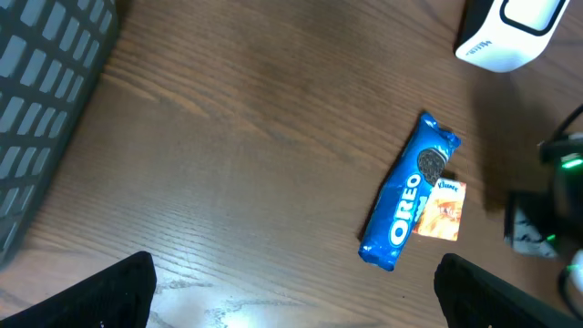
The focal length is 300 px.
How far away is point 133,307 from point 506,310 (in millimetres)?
96

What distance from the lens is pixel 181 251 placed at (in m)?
0.337

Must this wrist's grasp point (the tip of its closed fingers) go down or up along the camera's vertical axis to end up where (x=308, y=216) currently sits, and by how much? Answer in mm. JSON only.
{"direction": "down", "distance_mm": 29}

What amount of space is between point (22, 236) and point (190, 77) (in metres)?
0.243

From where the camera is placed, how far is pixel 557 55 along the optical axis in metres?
0.429

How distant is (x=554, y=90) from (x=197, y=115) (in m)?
0.501

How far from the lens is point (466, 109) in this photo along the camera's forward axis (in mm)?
402

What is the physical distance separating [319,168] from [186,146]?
6.27 inches

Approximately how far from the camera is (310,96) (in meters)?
0.366

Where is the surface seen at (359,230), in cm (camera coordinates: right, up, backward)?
(8.2, -8.2, -37.2)

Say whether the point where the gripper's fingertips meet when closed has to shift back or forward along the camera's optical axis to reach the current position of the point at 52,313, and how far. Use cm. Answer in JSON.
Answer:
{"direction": "back", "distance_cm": 3.7}

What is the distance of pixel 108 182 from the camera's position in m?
0.326

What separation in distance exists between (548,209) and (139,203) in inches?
17.27

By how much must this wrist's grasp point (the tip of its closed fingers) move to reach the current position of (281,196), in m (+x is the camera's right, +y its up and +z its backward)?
(-0.015, -0.004, -0.262)

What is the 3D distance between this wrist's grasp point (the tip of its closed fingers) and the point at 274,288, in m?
0.283

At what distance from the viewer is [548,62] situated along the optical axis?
1.398 feet

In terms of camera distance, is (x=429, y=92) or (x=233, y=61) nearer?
(x=233, y=61)

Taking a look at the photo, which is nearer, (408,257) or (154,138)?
(154,138)

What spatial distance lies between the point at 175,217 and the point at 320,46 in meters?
0.270

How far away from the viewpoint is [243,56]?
1.160 feet

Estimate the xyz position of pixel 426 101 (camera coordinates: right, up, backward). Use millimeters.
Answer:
(176, 84, -392)

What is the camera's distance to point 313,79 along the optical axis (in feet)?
1.204

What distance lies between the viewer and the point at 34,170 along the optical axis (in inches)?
10.37

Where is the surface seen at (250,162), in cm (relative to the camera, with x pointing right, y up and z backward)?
(-5.1, 0.3, -35.2)
